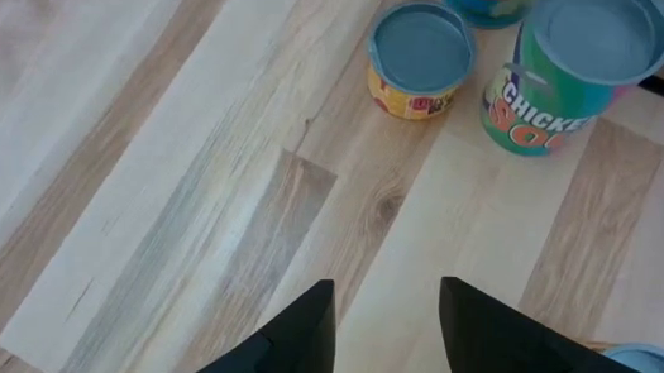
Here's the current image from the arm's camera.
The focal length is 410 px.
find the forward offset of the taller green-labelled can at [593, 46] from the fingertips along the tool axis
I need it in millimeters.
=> around 114 millimeters
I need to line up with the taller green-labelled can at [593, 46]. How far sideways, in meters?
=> 0.105 meters to the right
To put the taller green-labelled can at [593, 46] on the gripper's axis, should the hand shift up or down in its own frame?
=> up
